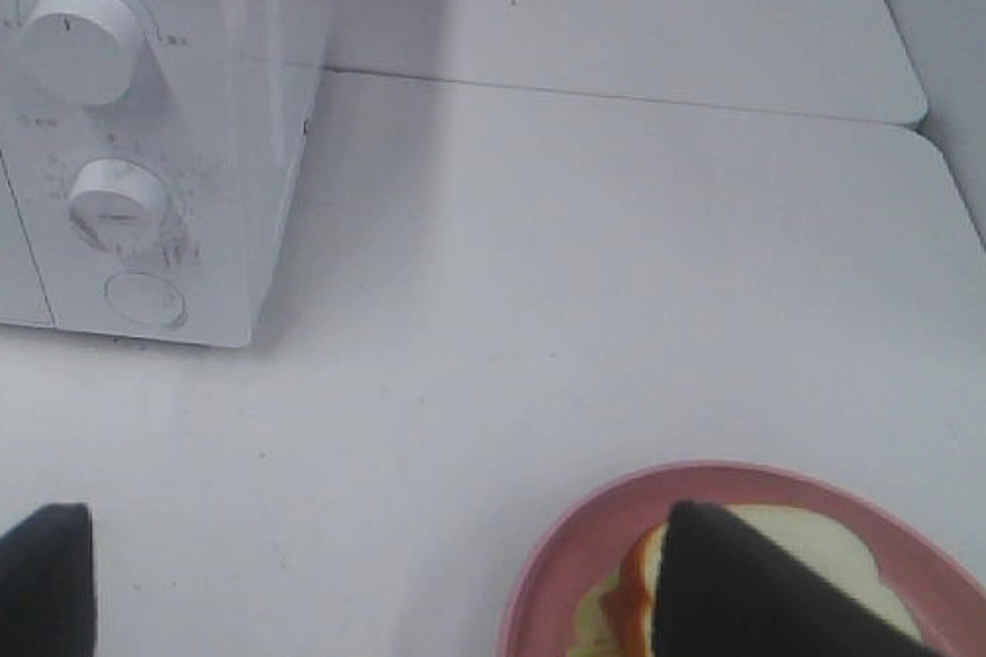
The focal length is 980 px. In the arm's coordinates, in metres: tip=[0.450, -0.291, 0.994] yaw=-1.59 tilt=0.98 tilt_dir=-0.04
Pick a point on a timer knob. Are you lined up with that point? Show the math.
Timer knob: at (120, 204)
Where the gripper would land, going straight down: below the image
Gap right in the image ≈ -0.086 m
Gap up in the image ≈ 0.206 m
Image right, in the arm's axes = (cos(yaw), sin(yaw)) = (cos(-1.59), sin(-1.59)) = (-0.019, -1.000)
Image up, in the arm's axes = (-sin(yaw), cos(yaw)) = (1.000, -0.019)
Move = gap right · image right + gap up · image up = -0.086 · (-0.019, -1.000) + 0.206 · (1.000, -0.019) = (0.208, 0.082) m
Goal = tip + move = (0.450, -0.291) + (0.208, 0.082) = (0.658, -0.209) m
Length of the move = √(0.208² + 0.082²) = 0.224 m
Lined up (within 0.02 m)? 0.224 ≥ 0.02, so no
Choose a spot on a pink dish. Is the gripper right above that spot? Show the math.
Pink dish: at (583, 548)
Where the gripper would land, going straight down: below the image
Gap right in the image ≈ 0.097 m
Gap up in the image ≈ 0.107 m
Image right, in the arm's axes = (cos(yaw), sin(yaw)) = (cos(-1.59), sin(-1.59)) = (-0.019, -1.000)
Image up, in the arm's axes = (-sin(yaw), cos(yaw)) = (1.000, -0.019)
Move = gap right · image right + gap up · image up = 0.097 · (-0.019, -1.000) + 0.107 · (1.000, -0.019) = (0.105, -0.099) m
Goal = tip + move = (0.450, -0.291) + (0.105, -0.099) = (0.555, -0.390) m
Length of the move = √(0.105² + (-0.099)²) = 0.144 m
Lined up (within 0.02 m)? 0.144 ≥ 0.02, so no
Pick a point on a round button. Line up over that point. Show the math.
Round button: at (81, 42)
Where the gripper would land, going straight down: below the image
Gap right in the image ≈ -0.088 m
Gap up in the image ≈ 0.213 m
Image right, in the arm's axes = (cos(yaw), sin(yaw)) = (cos(-1.59), sin(-1.59)) = (-0.019, -1.000)
Image up, in the arm's axes = (-sin(yaw), cos(yaw)) = (1.000, -0.019)
Move = gap right · image right + gap up · image up = -0.088 · (-0.019, -1.000) + 0.213 · (1.000, -0.019) = (0.215, 0.084) m
Goal = tip + move = (0.450, -0.291) + (0.215, 0.084) = (0.665, -0.207) m
Length of the move = √(0.215² + 0.084²) = 0.231 m
Already lined up (within 0.02 m)? 0.231 ≥ 0.02, so no
